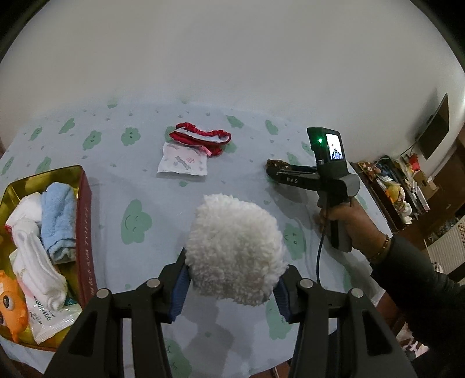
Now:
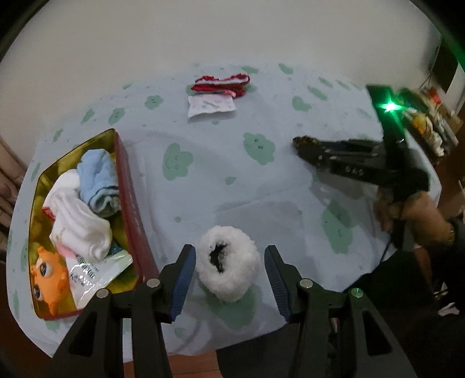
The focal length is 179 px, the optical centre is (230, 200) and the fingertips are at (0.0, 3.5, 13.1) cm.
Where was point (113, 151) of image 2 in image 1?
[77, 187]
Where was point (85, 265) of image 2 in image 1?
[43, 309]
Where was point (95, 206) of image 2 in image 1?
[53, 255]
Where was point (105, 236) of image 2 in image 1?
[61, 291]
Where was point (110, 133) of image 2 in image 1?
[78, 168]
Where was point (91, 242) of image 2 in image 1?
[50, 295]
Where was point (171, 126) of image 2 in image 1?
[139, 176]
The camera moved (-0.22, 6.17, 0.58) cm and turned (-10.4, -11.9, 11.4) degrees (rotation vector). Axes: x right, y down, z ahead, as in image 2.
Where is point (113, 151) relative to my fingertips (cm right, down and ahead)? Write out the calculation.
In image 1: (77, 187)
Lens distortion: too large to triangulate
Depth ≈ 23.4 cm
Right of the camera ≈ -18.7 cm
Down from the camera ≈ -7.9 cm
Offset = (right, down, depth) - fingertips = (-18.7, -7.9, 23.4) - (0.0, 3.5, 13.1) = (-18.7, -11.4, 10.3) cm
If I closed now, would that point be between the fingertips? no
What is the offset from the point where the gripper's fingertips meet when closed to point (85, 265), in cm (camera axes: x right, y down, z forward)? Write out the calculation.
In image 1: (43, 309)
Lens distortion: too large to triangulate
Depth ≈ 12.5 cm
Right of the camera ≈ -14.3 cm
Down from the camera ≈ 6.4 cm
Offset = (right, down, depth) - fingertips = (-14.3, 6.4, 12.5) - (0.0, 3.5, 13.1) = (-14.3, 2.9, -0.6) cm
If I closed now, would that point be between the fingertips? no
